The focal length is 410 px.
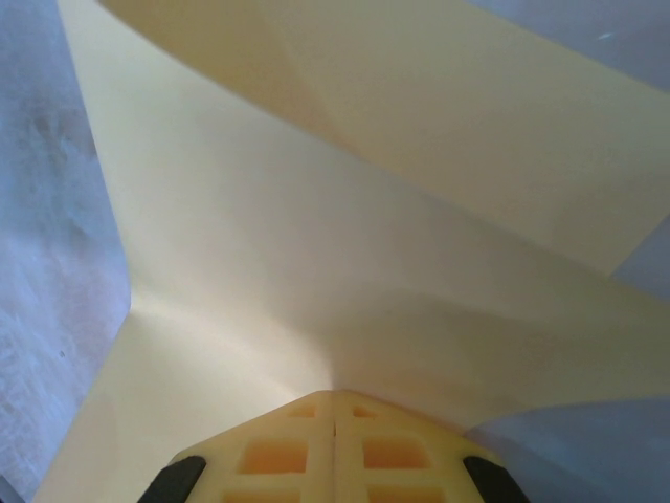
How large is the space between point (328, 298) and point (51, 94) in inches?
4.49

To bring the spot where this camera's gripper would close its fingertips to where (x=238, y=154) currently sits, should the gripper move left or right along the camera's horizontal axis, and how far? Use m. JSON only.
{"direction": "left", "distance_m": 0.022}

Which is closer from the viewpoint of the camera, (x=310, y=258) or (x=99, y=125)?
(x=310, y=258)

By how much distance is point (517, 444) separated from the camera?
69mm

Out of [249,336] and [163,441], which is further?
[163,441]

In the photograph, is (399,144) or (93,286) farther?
(93,286)

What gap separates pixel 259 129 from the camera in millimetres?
84

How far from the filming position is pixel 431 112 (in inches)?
2.47

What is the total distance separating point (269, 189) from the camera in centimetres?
8.6

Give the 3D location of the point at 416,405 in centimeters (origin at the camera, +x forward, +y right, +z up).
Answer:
(7.8, 1.5, -2.8)

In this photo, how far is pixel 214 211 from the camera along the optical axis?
97 millimetres

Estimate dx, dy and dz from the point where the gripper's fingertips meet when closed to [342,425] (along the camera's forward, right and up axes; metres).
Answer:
(-0.020, 0.001, 0.005)

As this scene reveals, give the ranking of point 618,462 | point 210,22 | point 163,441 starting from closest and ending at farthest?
point 618,462 < point 210,22 < point 163,441

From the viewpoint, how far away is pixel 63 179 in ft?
0.452

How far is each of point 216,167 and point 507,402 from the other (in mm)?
76

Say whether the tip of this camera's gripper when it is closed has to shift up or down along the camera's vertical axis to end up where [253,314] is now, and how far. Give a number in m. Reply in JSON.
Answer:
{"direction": "up", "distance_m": 0.021}

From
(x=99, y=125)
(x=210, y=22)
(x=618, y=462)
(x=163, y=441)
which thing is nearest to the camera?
(x=618, y=462)

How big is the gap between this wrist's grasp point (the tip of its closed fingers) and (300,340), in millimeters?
19

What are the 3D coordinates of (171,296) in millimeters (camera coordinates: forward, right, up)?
(118, -47, -12)

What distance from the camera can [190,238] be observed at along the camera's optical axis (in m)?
0.106

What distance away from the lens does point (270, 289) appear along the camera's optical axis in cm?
9.3

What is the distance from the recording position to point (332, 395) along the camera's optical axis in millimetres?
86

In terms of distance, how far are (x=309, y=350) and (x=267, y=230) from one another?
2.8cm

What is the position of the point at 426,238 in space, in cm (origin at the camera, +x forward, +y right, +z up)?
(6.8, 1.5, 0.3)

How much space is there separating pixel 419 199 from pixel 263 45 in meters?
0.043

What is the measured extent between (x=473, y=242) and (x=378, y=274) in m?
0.019

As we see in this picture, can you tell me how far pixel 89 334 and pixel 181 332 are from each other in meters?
0.066
